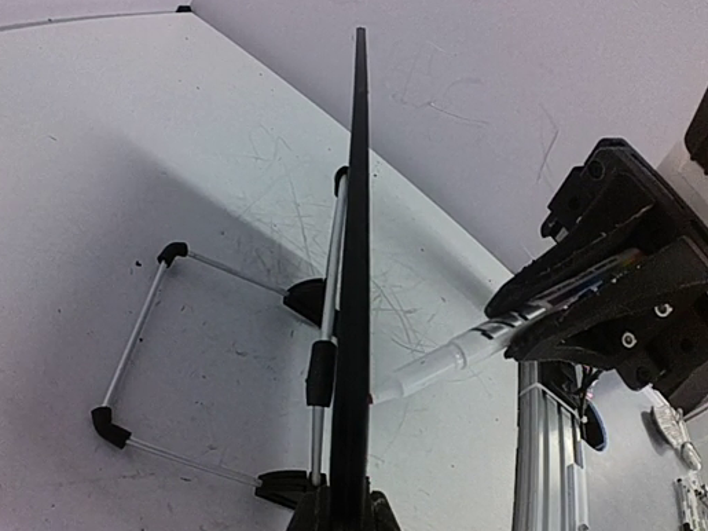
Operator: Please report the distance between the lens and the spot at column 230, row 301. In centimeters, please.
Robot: I'd estimate 34.2 centimeters.
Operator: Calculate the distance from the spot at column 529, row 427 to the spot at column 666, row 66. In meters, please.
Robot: Around 0.554 meters, point to point.
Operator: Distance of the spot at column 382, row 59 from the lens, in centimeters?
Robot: About 68.1 centimeters.
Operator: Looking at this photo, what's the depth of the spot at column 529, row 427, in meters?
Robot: The spot at column 529, row 427 sits about 0.464 meters away.
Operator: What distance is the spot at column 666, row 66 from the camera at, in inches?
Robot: Depth: 21.7 inches.
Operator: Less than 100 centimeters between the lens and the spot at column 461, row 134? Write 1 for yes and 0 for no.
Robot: 1
